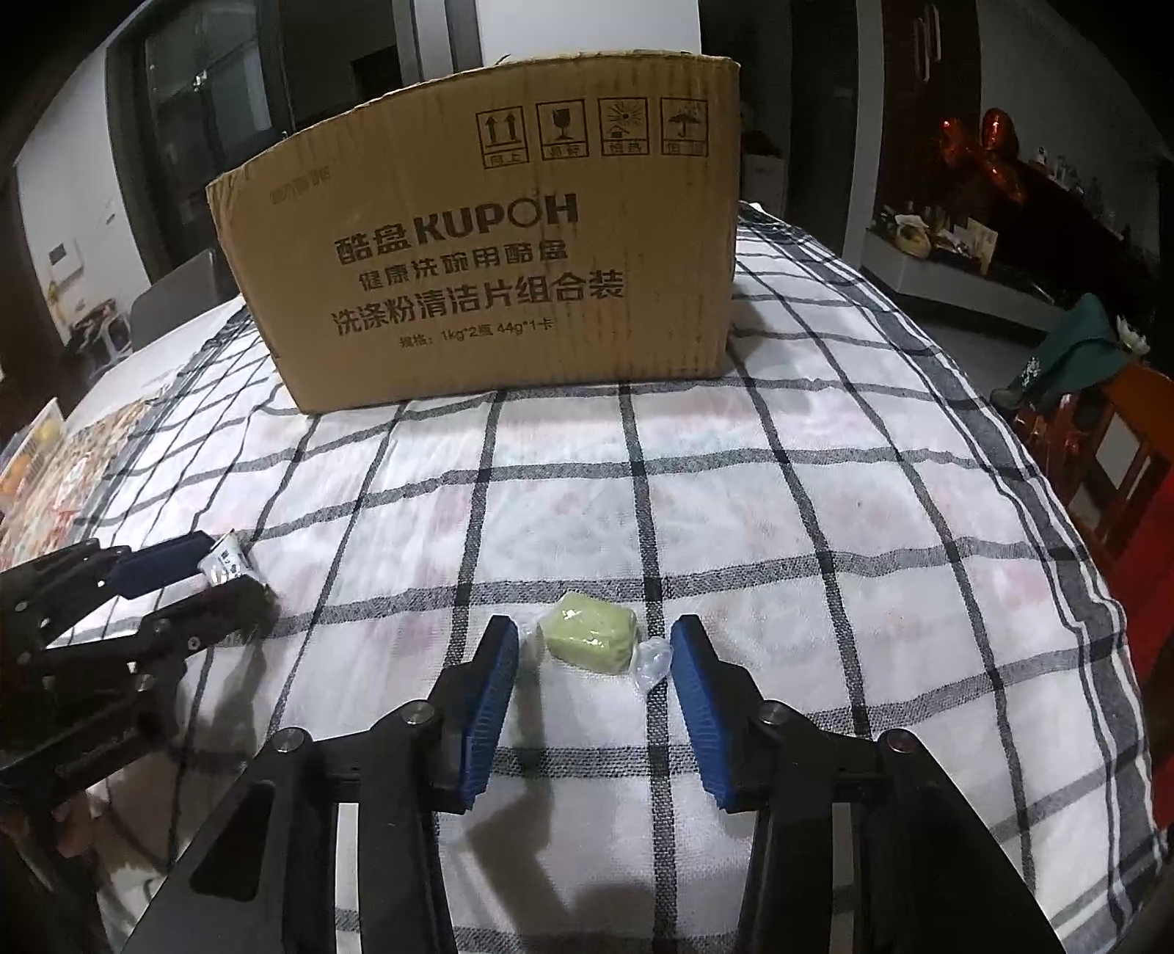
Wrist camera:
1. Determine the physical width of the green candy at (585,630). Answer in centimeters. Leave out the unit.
2.7
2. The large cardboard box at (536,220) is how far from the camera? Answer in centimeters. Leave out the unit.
14.6
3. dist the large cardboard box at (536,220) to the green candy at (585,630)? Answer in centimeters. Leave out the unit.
14.6
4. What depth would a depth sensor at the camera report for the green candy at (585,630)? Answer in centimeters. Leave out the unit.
12.2
